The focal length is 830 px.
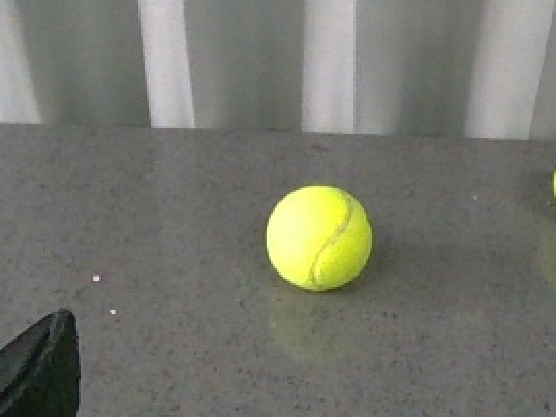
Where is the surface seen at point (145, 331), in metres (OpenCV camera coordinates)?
(-0.078, 0.073, 0.501)

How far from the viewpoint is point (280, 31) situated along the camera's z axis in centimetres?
67.9

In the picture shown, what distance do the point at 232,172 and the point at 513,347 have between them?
0.271 meters

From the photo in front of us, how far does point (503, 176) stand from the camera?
66.4cm

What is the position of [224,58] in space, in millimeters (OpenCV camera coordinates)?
(-44, -126, 692)

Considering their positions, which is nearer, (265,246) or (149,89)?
(265,246)

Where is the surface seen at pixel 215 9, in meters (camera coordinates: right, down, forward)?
(-0.049, -0.161, 0.662)

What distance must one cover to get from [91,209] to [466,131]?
0.326 metres

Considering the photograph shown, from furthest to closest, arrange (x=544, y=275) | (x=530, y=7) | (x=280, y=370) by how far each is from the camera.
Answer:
(x=530, y=7) → (x=544, y=275) → (x=280, y=370)

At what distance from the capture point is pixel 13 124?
72.0 cm

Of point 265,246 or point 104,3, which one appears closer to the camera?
point 265,246

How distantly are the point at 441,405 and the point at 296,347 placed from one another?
0.298 ft

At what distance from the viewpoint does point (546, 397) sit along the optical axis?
456 mm

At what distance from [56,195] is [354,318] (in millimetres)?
254

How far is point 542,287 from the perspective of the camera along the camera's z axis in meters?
0.539

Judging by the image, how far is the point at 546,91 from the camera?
0.685 metres

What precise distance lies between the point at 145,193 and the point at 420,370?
26.2 cm

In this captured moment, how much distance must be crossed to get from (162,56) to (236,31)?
6.4 centimetres

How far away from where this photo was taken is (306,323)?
0.509 meters

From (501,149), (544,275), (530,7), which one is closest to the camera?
(544,275)

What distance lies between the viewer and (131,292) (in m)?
0.533

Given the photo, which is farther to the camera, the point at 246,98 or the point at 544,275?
the point at 246,98

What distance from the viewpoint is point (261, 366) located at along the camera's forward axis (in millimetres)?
476
